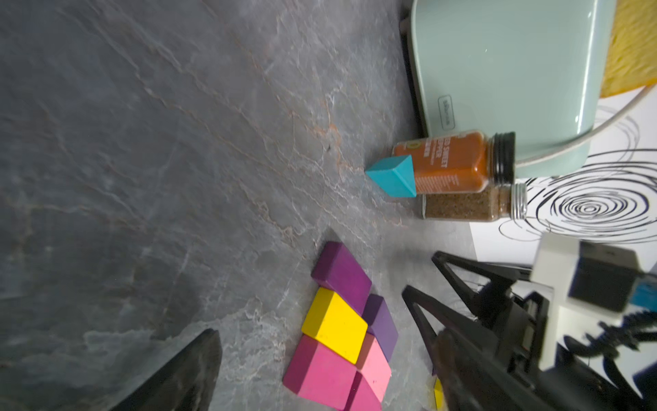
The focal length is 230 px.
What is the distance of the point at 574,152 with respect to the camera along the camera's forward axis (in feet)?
0.77

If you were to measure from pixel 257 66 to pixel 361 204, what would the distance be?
0.425 ft

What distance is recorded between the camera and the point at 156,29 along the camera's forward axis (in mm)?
90

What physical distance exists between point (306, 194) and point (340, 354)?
0.11 meters

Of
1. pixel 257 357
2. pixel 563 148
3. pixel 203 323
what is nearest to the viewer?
pixel 203 323

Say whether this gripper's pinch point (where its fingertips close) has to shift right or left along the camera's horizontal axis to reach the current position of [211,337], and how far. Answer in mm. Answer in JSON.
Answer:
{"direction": "left", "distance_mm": 45}

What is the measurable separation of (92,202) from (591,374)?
12.86 inches

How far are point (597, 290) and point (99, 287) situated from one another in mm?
255

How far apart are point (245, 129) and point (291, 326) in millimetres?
115

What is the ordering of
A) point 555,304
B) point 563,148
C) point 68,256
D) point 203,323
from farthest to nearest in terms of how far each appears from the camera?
point 563,148 > point 555,304 > point 203,323 > point 68,256

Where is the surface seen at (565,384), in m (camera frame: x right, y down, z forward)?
(0.180, 0.124, 0.172)

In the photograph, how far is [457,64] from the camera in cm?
23.8

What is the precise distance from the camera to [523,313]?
19.8 cm

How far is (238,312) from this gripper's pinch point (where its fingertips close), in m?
0.05

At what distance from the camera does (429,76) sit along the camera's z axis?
0.839 feet

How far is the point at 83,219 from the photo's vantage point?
3.00 inches

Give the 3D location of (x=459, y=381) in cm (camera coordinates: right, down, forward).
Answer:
(4.6, 5.6, 7.9)

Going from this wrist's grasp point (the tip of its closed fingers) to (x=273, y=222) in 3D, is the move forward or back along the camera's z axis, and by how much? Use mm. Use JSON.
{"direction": "forward", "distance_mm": 40}

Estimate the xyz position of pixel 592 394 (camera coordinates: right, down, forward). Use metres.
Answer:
(0.196, 0.128, 0.168)

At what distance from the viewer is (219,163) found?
0.362ft

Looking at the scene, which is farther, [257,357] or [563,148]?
[563,148]

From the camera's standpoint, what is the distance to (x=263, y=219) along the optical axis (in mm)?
130

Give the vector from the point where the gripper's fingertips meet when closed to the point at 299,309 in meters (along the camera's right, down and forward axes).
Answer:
(-0.018, 0.012, 0.057)

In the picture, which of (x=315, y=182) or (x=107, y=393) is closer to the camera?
(x=107, y=393)

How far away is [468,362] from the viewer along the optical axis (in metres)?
0.07

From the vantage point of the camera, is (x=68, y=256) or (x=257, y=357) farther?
(x=257, y=357)

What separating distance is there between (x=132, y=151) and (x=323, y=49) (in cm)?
13.8
